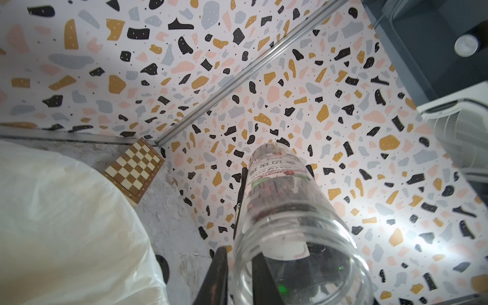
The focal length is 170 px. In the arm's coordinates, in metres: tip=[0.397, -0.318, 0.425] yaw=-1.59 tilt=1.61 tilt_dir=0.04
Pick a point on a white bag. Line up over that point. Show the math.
White bag: at (77, 254)
Where the gripper would land: (240, 256)
Offset right in the image ≈ -0.042 m
Offset up in the image ≈ 0.056 m
Image right, in the arm's axes = (cos(yaw), sin(yaw)) = (cos(-1.59), sin(-1.59)) = (-0.019, -1.000)
Image up, in the arm's axes = (-sin(yaw), cos(yaw)) = (1.000, -0.019)
Move = offset right · image right + offset up · image up = -0.042 · (-0.019, -1.000) + 0.056 · (1.000, -0.019) = (0.057, 0.041) m
New position = tip + move = (0.397, -0.318) + (0.057, 0.041) = (0.454, -0.277) m
Distance to move = √(0.057² + 0.041²) = 0.070 m
Lined up already (within 0.02 m)? 0.070 ≥ 0.02, so no
